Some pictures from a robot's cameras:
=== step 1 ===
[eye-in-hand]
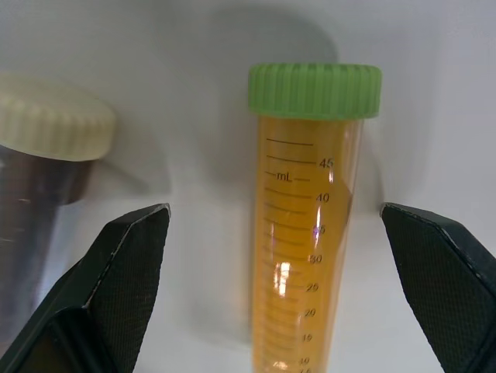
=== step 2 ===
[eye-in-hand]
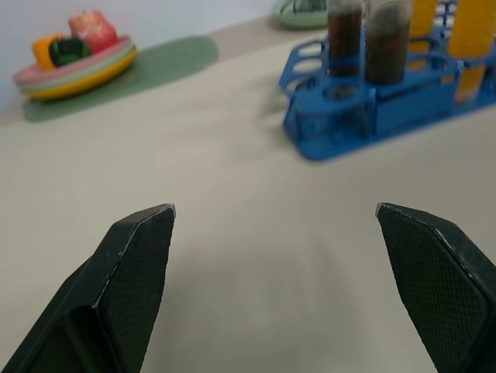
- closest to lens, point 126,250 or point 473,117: Point 126,250
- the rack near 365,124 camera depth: 23.2 centimeters
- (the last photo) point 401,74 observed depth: 21.5 centimeters
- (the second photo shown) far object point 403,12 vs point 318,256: Point 403,12
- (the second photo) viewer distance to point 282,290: 15.2 centimeters
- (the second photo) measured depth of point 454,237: 7.1 centimeters
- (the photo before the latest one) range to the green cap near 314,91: 7.6 centimeters
